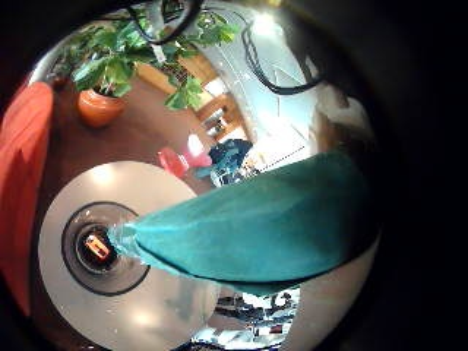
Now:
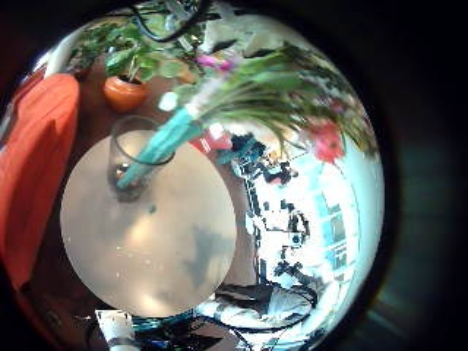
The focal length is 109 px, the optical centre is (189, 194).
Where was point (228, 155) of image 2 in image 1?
[207, 169]
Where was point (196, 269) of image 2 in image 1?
[184, 304]
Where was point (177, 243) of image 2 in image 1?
[163, 290]
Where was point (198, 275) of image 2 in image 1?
[188, 311]
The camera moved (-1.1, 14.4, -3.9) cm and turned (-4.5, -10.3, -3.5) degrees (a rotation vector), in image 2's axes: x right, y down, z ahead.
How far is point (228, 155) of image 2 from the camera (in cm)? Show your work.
Match in image 1: (207, 169)
Lens distortion: small
Corrected for the turn = (207, 169) rotated by (4.5, 10.3, 3.5) degrees = (231, 160)
Parallax in y = 160 − 155 = 5 px, too small to triangulate
Depth by eye ≈ 240.8 cm
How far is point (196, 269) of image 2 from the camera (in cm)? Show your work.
Match in image 1: (184, 304)
Lens distortion: too large to triangulate
Depth by eye ≈ 42.1 cm
